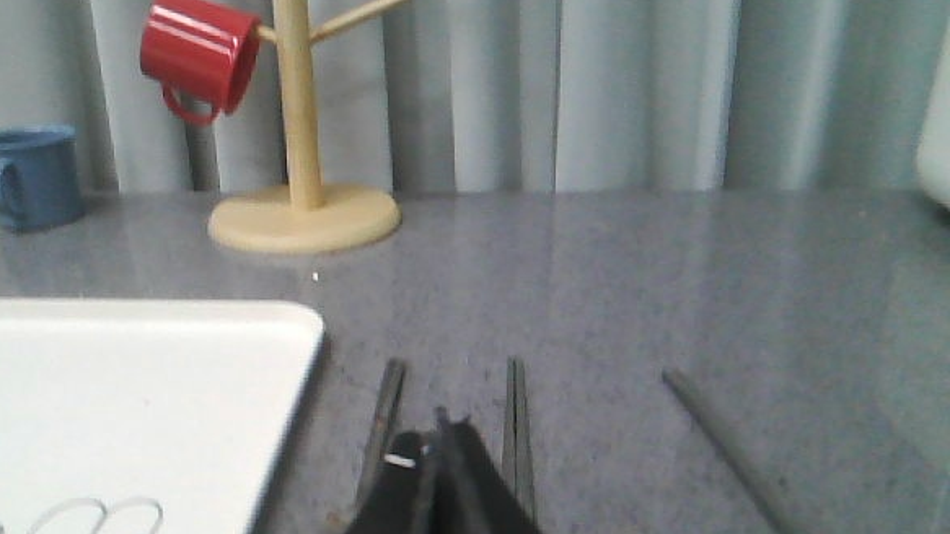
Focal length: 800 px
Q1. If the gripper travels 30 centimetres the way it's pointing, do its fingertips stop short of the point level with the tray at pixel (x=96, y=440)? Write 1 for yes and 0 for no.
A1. 0

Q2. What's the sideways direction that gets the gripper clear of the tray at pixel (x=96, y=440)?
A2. Right

